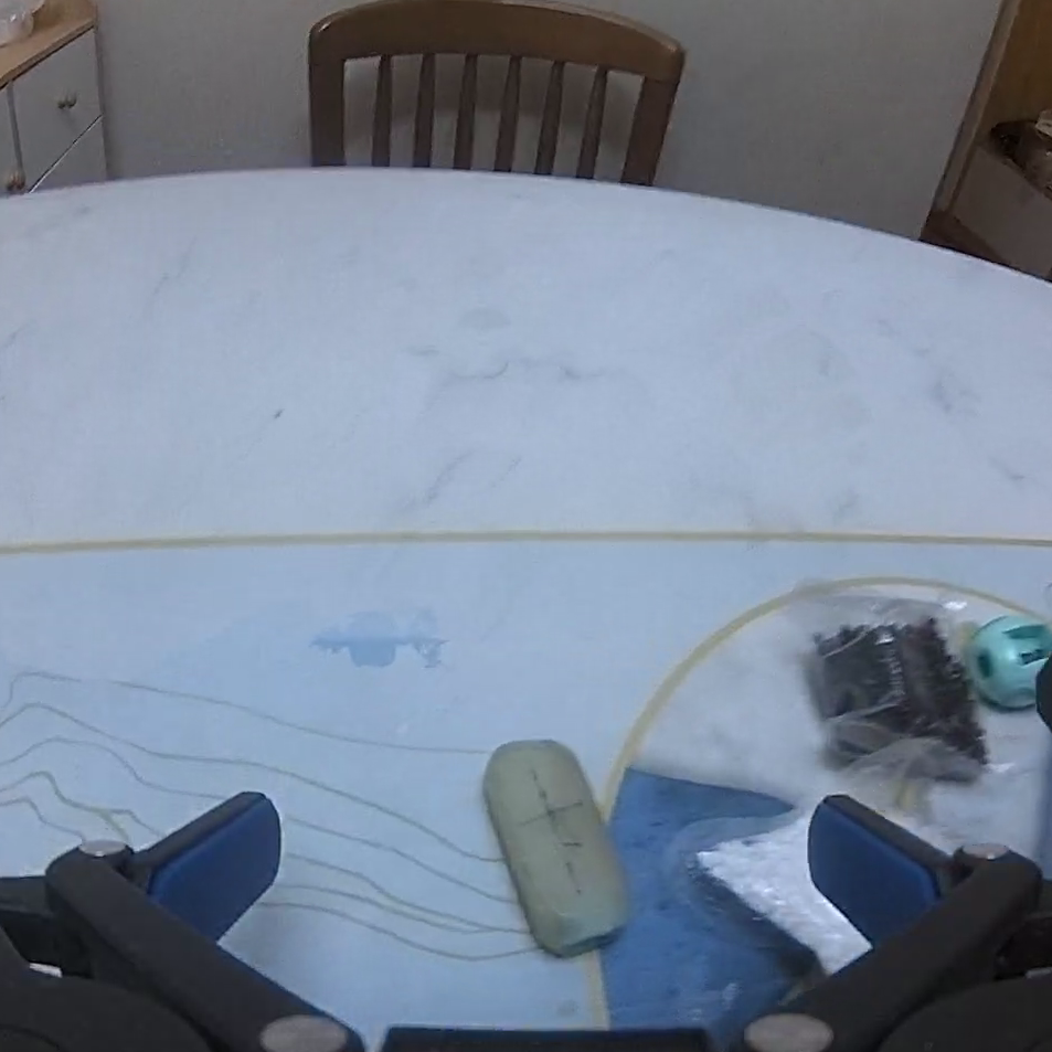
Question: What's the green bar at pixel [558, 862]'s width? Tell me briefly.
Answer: I'd say 0.025 metres.

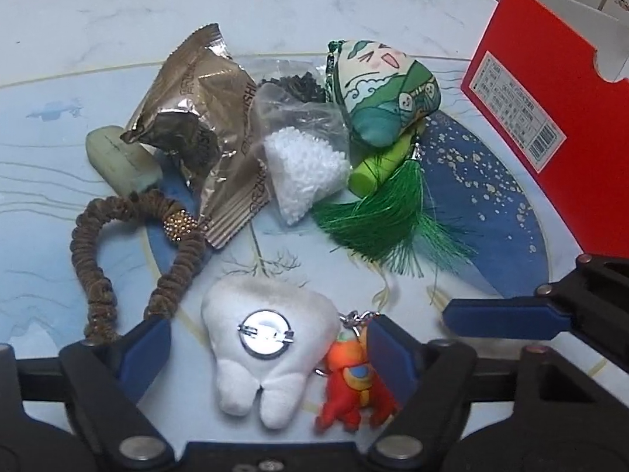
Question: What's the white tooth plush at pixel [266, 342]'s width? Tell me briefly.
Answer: I'd say 0.042 metres.

